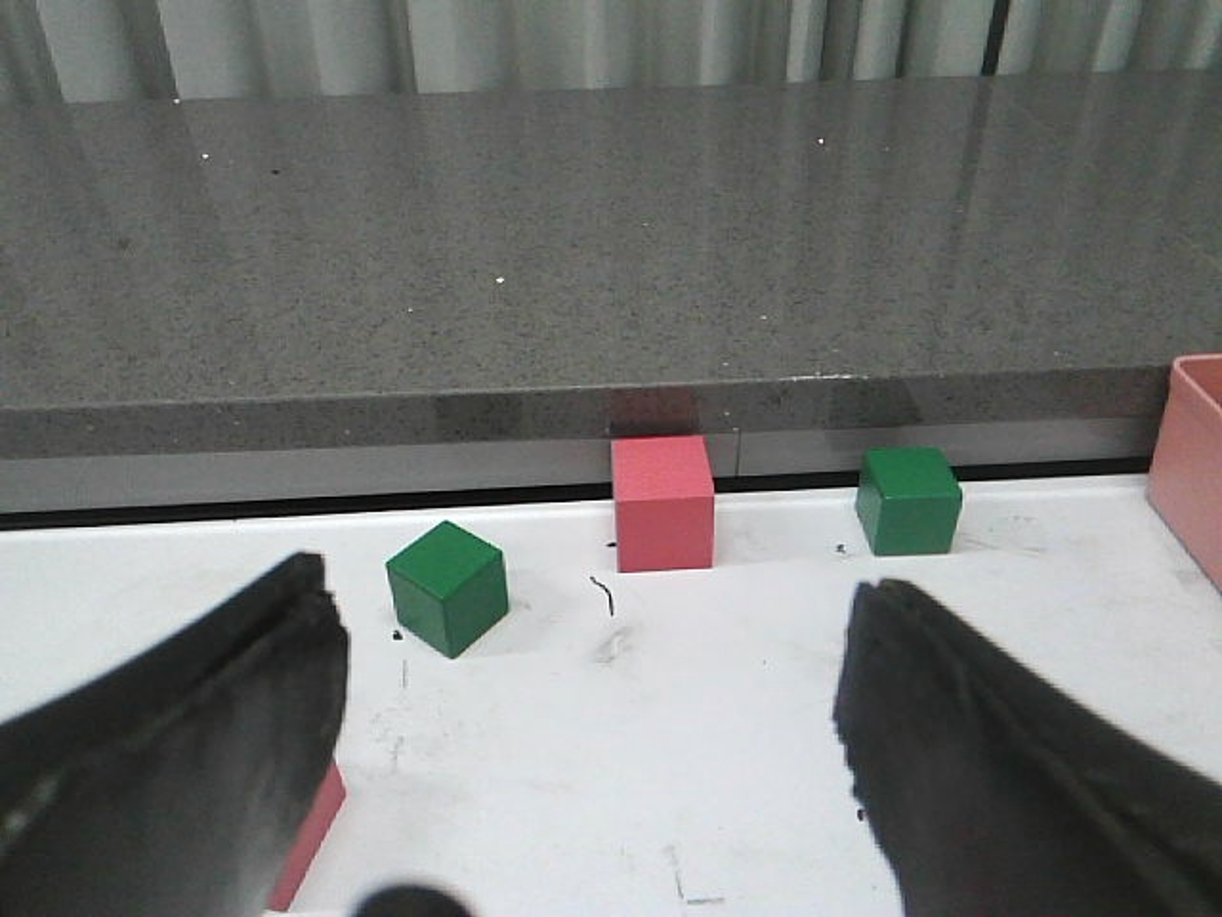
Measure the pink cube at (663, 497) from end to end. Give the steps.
Physical size ≈ 8.1 cm
Endpoints: (661, 439), (667, 568)
Size in the image = √((667 − 661)² + (568 − 439)²) = 129 px
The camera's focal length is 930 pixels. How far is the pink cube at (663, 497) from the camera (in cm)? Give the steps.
Distance = focal length × physical size ÷ size in the image = 930 × 8.1 ÷ 129 = 58.4 cm
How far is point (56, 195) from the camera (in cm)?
85.8
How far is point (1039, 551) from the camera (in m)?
0.590
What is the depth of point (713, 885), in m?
0.422
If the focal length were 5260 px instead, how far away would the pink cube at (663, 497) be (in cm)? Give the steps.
Distance = focal length × physical size ÷ size in the image = 5260 × 8.1 ÷ 129 = 330.3 cm
